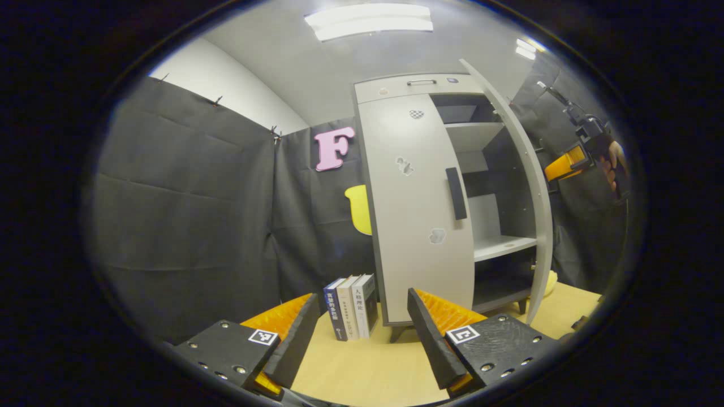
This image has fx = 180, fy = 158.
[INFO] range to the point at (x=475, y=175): 676 mm
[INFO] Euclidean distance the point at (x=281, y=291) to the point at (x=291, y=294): 74 mm
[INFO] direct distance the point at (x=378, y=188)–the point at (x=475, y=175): 496 mm
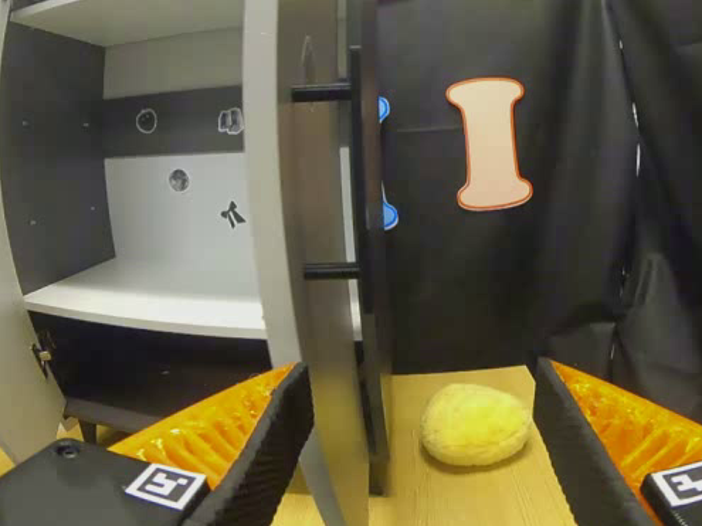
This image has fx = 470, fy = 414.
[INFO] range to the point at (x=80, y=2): 280 mm
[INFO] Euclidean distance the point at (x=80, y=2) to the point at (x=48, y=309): 309 mm
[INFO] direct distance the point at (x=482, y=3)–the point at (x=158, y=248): 566 mm
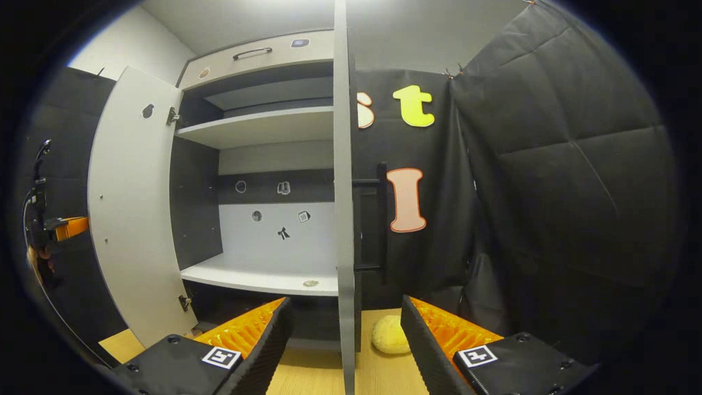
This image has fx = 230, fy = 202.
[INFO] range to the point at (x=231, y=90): 361 mm
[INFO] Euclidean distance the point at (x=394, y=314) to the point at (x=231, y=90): 743 mm
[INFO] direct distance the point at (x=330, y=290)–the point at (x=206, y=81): 480 mm
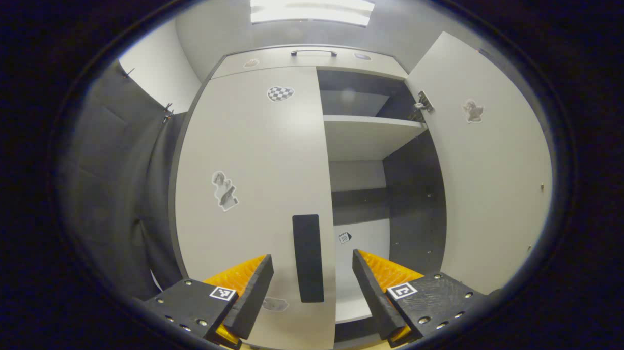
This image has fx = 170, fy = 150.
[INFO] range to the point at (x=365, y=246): 467 mm
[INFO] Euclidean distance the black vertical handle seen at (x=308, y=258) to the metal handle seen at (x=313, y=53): 500 mm
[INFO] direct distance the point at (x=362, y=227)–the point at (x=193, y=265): 473 mm
